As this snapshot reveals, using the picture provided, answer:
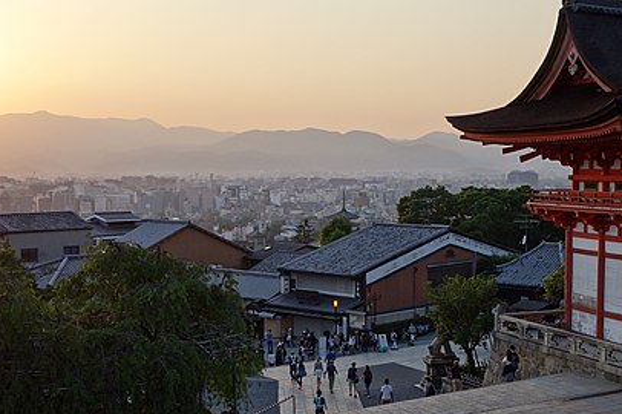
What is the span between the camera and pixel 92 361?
51.0 ft

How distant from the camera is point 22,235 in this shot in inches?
2519

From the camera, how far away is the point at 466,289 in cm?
3050

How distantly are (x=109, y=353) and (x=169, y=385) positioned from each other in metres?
1.23

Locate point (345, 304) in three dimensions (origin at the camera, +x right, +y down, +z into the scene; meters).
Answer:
(1.85, 5.18, 46.12)

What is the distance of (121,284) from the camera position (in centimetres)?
1784

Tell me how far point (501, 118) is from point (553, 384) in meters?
8.39

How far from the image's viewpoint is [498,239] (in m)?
61.6

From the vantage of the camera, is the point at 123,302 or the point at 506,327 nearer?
the point at 123,302

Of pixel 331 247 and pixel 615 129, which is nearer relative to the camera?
pixel 615 129

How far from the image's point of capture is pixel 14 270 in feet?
56.9

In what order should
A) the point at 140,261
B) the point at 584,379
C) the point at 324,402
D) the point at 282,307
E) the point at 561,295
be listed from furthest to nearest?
the point at 282,307, the point at 561,295, the point at 324,402, the point at 584,379, the point at 140,261

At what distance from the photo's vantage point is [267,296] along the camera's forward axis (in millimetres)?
51821

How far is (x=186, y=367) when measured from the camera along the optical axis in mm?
15916

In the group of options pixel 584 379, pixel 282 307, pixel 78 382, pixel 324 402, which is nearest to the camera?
pixel 78 382

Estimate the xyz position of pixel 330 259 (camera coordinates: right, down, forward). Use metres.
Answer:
(1.11, 2.97, 48.81)

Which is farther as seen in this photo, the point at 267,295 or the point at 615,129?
the point at 267,295

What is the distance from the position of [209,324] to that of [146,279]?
155 cm

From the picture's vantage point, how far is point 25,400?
598 inches

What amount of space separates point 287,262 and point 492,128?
29.5m

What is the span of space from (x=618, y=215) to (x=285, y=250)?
48.9 metres

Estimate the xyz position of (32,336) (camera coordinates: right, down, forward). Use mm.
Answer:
(-4738, 2241, 15578)

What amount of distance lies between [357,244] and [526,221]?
16256 millimetres
